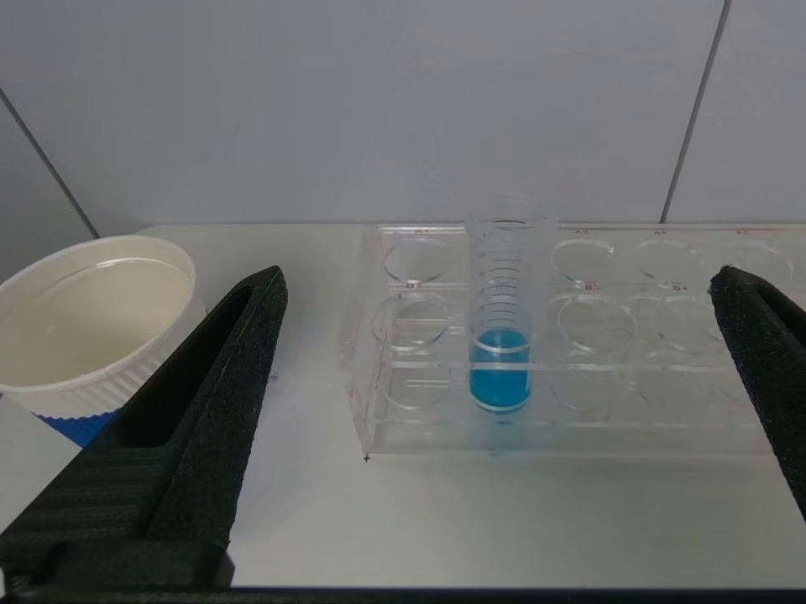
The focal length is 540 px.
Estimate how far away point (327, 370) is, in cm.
30.0
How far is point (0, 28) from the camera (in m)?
0.290
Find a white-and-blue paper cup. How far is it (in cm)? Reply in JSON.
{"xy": [78, 335], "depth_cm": 23.1}
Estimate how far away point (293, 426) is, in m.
0.275
